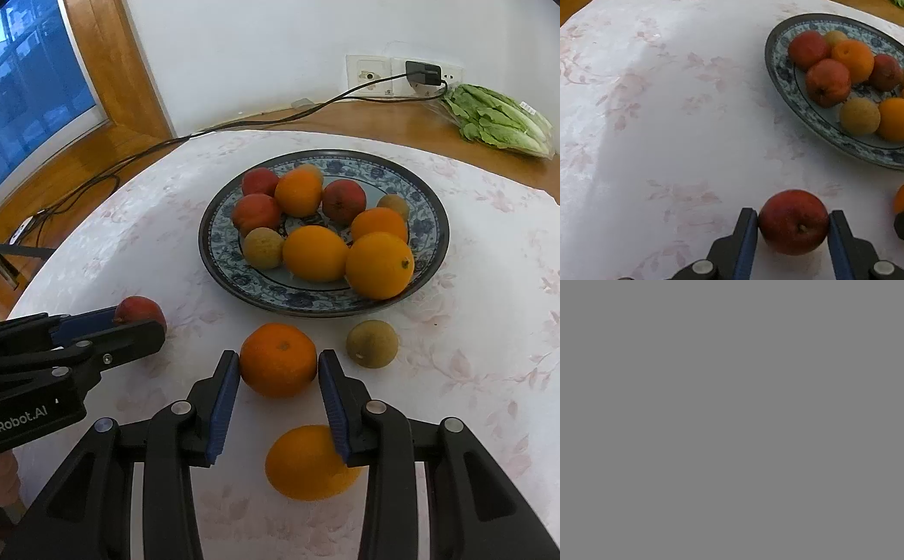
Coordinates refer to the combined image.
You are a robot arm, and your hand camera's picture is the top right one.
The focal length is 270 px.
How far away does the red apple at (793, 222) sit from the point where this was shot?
0.104 m
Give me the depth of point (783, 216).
0.106 m
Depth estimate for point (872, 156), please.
0.154 m
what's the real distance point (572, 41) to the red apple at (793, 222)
0.236 m
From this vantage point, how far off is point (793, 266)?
0.124 m
